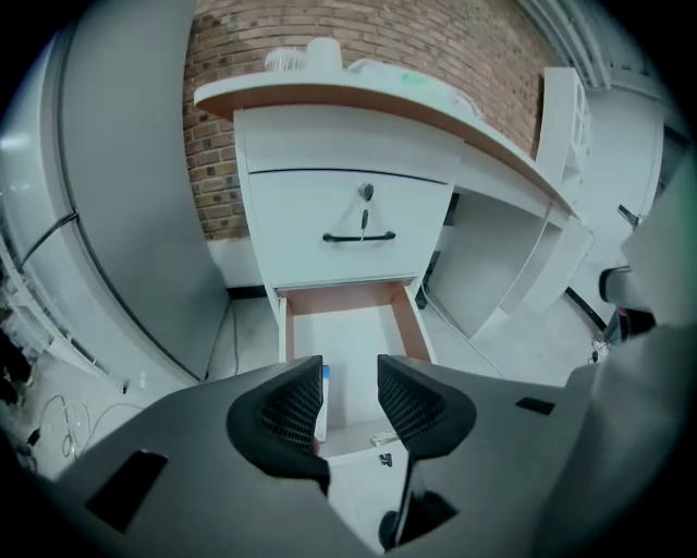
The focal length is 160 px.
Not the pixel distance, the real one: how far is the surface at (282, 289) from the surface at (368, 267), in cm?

17.3 cm or so.

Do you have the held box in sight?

Nope

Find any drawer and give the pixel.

(352, 334)

